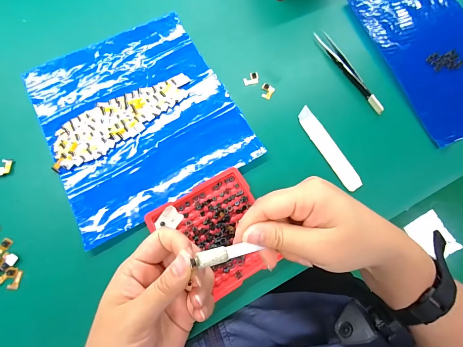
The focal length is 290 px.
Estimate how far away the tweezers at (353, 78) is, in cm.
33.9
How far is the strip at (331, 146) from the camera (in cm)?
31.2
